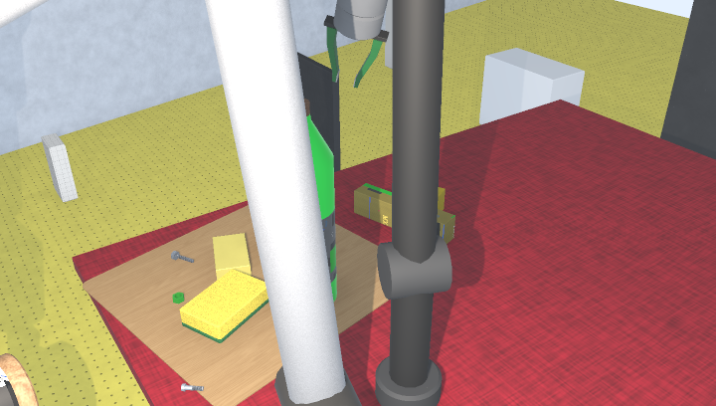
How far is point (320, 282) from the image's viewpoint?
589 millimetres

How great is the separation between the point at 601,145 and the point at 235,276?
0.876 m

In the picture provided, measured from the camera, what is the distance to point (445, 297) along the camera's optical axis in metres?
1.015

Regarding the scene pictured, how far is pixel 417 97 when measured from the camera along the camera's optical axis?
2.088 feet

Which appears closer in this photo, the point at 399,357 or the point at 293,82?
the point at 293,82

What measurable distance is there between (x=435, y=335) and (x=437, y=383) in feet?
0.424

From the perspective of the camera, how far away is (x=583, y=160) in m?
1.400

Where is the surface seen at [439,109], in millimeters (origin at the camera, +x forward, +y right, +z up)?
(655, 79, 91)

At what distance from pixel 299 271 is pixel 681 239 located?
833 mm

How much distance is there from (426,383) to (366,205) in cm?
44.2

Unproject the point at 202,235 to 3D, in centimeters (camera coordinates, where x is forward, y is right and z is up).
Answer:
(115.9, -26.9, -5.6)

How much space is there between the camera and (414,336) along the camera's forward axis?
0.770 meters

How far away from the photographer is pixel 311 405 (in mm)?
653

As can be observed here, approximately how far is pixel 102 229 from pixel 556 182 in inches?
72.00

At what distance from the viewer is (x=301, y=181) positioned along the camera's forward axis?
531mm

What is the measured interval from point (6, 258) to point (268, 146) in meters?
2.229

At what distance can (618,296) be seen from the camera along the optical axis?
1016 mm

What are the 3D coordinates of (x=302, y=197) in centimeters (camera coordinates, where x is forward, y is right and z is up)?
(53.8, -4.4, 0.4)

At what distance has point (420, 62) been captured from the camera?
62.1cm
